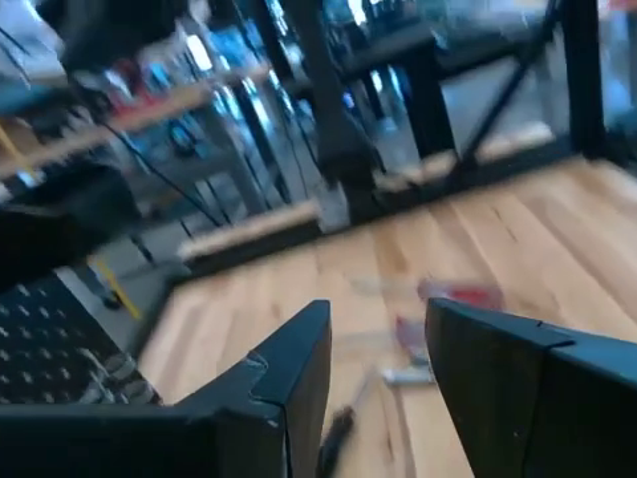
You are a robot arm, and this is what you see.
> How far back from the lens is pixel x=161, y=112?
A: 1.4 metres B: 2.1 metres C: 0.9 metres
B
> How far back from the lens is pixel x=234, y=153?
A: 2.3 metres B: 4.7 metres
A
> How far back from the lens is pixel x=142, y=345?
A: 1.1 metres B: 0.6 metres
B
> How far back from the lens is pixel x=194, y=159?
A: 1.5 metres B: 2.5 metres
B
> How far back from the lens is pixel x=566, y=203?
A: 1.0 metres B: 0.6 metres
B
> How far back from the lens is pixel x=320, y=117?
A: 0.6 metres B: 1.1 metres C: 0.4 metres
A
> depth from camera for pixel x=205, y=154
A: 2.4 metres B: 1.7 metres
A
